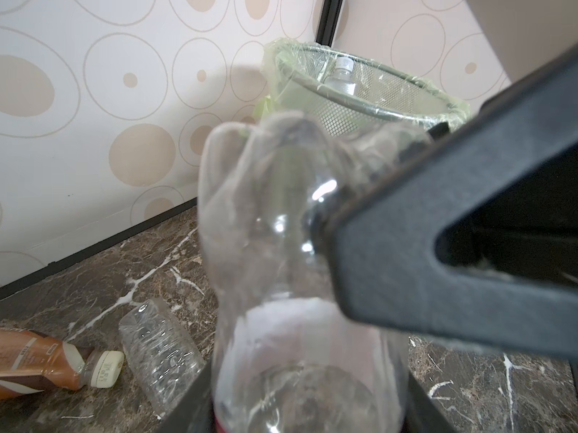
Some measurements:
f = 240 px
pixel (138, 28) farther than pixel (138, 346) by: 5 centimeters
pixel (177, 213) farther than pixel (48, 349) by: 22 centimeters
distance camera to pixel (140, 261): 39 centimeters
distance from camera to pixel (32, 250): 36 centimeters
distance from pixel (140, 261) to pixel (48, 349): 15 centimeters
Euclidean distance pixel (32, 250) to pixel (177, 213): 19 centimeters
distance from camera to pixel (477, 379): 35 centimeters
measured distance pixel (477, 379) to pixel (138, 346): 47 centimeters
